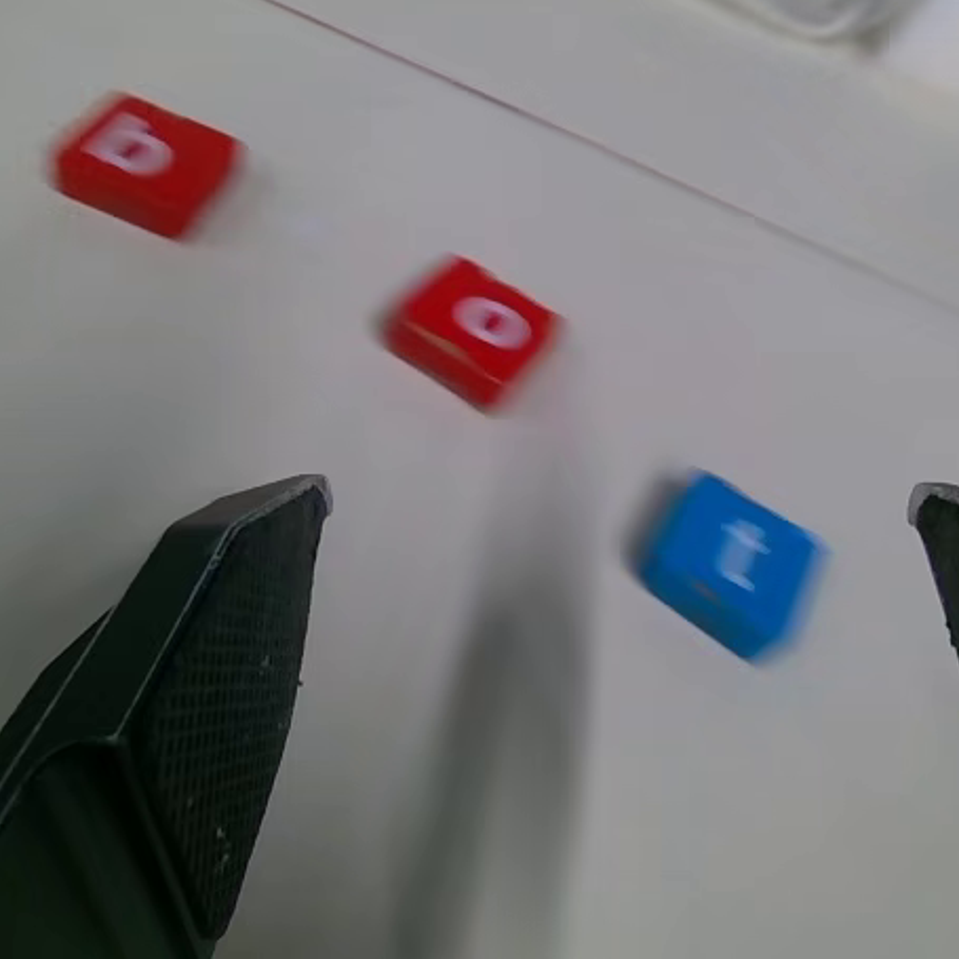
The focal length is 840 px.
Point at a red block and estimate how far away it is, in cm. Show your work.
Pixel: (150, 167)
Edge pixels: (70, 133), (216, 194)
Size in pixels = sqrt((216 - 70)^2 + (194 - 133)^2) = 158 px
Real size ≈ 3.4 cm
Distance from the camera = focal length * real size / size in pixels = 840 * 3.4 / 158 = 18.1 cm
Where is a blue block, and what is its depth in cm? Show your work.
Pixel: (726, 559)
Edge pixels: (665, 519), (797, 610)
Size in pixels = sqrt((797 - 665)^2 + (610 - 519)^2) = 160 px
Real size ≈ 3.0 cm
Distance from the camera = focal length * real size / size in pixels = 840 * 3.0 / 160 = 15.8 cm
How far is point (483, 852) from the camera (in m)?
0.125
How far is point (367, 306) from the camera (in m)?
0.195
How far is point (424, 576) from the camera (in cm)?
15.2
